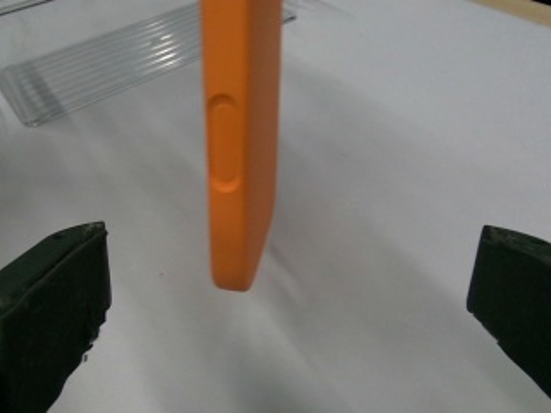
Camera-to-surface at <298, 370> range, in meters? Leave out the unit.
Answer:
0.149
please estimate depth for the surface at <390, 172>
Measure in meters. Leave out the unit.
Answer:
0.219
Identify the one closer to the camera: the surface at <410, 128> or the surface at <188, 258>.
Answer:
surface at <188, 258>
Report the depth value at the surface at <522, 217>. Measure in meters. Leave out the unit.
Answer:
0.197
Work out how far the surface at <346, 238> is from the camera's viewpoint. Measure in meters. Leave out the unit.
Answer:
0.190
I'm checking: the surface at <550, 62> further than 0.7 m from the camera?
Answer:
No.
Please determine how far apart the surface at <410, 128> and the surface at <346, 238> are. Measure in meters. Leave out the unit.
Answer:
0.099
I need the actual distance from the surface at <522, 217> to the surface at <390, 172>, not the on-screen one. Measure in meters. Leave out the unit.
Answer:
0.068
